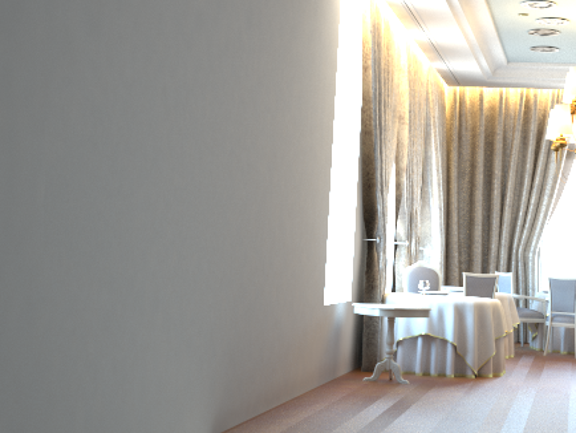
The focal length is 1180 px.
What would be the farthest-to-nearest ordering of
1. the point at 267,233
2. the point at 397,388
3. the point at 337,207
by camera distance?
the point at 337,207 → the point at 397,388 → the point at 267,233

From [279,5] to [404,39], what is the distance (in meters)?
5.85

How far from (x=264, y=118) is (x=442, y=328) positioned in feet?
15.5

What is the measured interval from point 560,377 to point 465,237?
5.98 meters

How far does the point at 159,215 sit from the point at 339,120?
20.4 feet

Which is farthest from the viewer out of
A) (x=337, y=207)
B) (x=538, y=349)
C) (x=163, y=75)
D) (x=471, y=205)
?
(x=471, y=205)

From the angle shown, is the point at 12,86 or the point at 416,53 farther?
the point at 416,53

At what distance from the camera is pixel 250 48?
8.56 m

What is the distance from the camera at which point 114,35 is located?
242 inches

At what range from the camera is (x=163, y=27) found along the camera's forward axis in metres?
6.83

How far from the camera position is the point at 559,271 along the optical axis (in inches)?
992

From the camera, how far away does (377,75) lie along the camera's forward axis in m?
13.1

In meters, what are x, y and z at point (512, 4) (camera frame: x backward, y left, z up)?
(-13.74, -2.68, 2.52)

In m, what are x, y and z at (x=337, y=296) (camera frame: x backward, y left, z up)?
(-12.87, -0.55, -0.87)

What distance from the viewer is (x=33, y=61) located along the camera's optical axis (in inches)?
208

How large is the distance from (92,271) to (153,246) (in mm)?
854

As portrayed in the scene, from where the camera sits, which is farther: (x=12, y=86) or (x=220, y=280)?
(x=220, y=280)

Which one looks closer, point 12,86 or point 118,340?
point 12,86

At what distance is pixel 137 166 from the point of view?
656 cm

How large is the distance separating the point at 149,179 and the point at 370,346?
22.0ft

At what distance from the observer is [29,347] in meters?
5.44

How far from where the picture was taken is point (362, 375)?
41.4 feet

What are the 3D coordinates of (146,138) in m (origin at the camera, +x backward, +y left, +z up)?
(-6.67, 0.79, 0.44)
